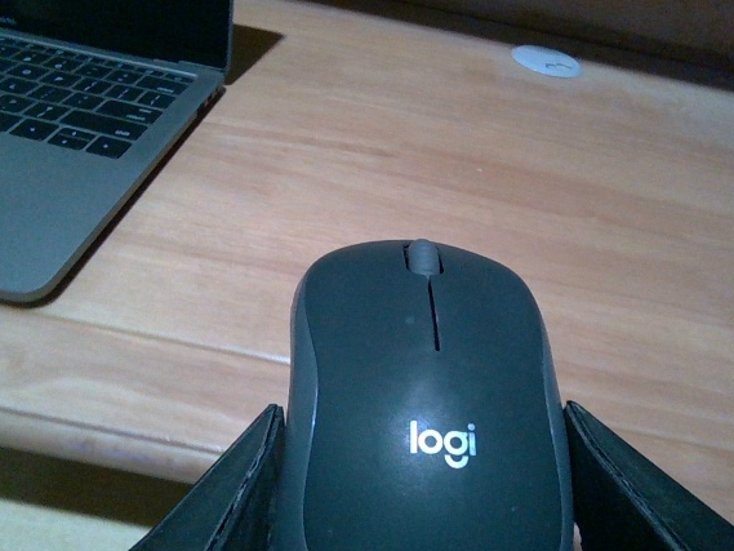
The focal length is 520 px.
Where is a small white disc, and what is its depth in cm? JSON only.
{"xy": [546, 62], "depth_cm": 46.9}
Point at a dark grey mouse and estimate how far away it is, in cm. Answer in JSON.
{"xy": [427, 420], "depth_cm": 8.7}
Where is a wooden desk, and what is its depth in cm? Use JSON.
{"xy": [388, 161], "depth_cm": 30.6}
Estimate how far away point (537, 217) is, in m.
0.288
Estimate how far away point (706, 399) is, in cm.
21.2
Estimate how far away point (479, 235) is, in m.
0.268
